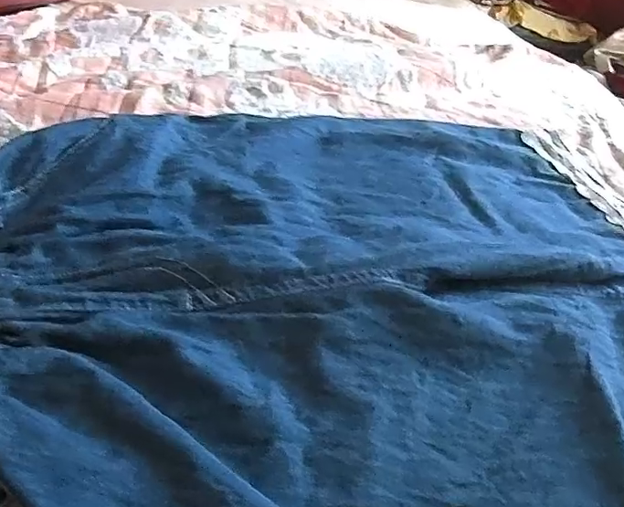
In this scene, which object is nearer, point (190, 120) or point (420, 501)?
point (420, 501)

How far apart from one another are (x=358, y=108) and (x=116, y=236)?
0.275 meters

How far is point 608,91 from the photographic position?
78.5 cm

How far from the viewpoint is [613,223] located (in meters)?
0.400

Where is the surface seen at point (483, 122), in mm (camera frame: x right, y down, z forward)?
(163, -126, 507)

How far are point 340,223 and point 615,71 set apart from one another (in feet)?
5.249

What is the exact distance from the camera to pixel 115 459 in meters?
0.164

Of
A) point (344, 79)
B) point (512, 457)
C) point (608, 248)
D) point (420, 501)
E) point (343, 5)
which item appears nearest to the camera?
point (420, 501)

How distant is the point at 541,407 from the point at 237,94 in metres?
0.315

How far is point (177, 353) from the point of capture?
20.3cm

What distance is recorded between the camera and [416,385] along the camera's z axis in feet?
0.747

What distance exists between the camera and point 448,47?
710 mm

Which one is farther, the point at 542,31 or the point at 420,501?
the point at 542,31

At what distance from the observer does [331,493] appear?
0.187m

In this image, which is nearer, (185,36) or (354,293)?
(354,293)

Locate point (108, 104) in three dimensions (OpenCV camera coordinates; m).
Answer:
(-0.138, -0.110, 0.373)

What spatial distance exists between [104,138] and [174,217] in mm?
79

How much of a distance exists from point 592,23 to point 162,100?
176.7 centimetres

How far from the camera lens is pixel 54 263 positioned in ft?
0.758

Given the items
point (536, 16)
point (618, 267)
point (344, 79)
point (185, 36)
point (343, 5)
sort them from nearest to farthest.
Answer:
point (618, 267), point (344, 79), point (185, 36), point (343, 5), point (536, 16)

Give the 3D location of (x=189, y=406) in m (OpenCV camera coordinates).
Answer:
(-0.044, 0.055, 0.193)

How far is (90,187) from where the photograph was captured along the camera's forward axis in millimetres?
266

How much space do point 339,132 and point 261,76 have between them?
10.4 centimetres
